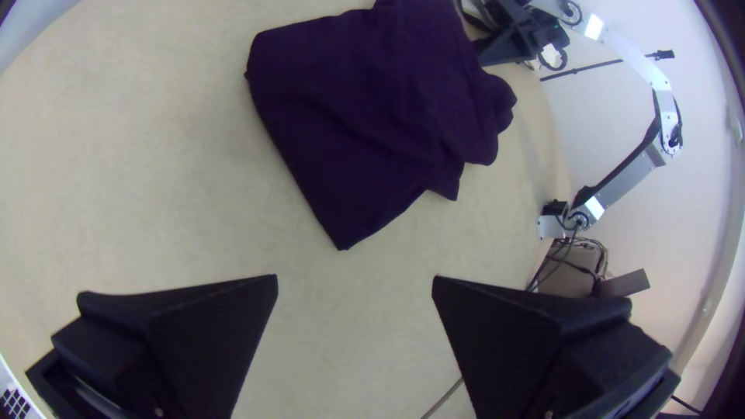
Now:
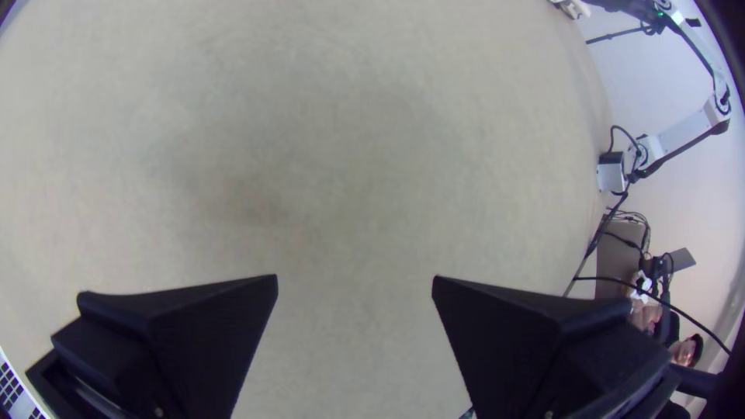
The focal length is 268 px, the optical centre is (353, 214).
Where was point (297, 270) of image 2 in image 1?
[277, 338]
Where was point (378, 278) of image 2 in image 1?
[332, 339]
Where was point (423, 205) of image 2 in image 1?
[363, 289]
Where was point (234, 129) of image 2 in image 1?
[229, 249]
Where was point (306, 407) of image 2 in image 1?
out of view
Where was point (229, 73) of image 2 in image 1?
[220, 203]
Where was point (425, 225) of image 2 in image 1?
[365, 302]
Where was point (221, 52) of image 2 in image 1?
[212, 183]
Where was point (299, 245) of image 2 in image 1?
[278, 323]
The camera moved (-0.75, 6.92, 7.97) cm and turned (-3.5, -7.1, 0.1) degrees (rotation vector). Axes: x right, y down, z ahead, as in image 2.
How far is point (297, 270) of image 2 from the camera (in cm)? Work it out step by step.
Match in image 1: (277, 338)
Lens distortion: too large to triangulate
Estimated depth ≈ 16.8 cm
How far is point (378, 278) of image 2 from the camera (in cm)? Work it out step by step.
Match in image 1: (332, 339)
Lens distortion: too large to triangulate
Estimated depth ≈ 18.9 cm
